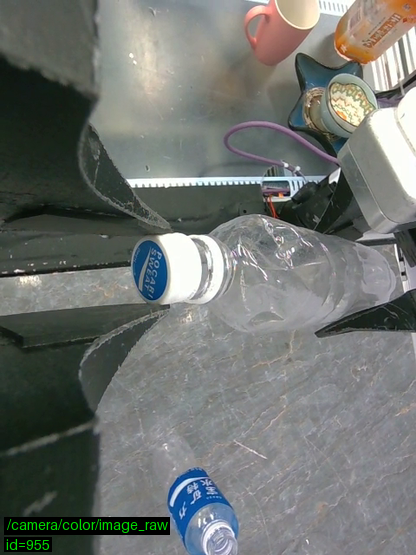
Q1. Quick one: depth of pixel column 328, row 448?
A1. About 0.584 metres from the camera.

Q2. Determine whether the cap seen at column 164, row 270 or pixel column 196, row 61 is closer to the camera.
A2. The cap seen at column 164, row 270 is closer.

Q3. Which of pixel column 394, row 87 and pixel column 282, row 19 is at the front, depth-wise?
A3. Pixel column 282, row 19 is the nearer one.

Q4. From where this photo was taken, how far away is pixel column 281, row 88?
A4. Roughly 0.635 metres from the viewpoint.

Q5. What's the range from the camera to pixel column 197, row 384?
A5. Somewhere near 0.525 metres.

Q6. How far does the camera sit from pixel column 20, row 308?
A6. It's 0.459 metres away.

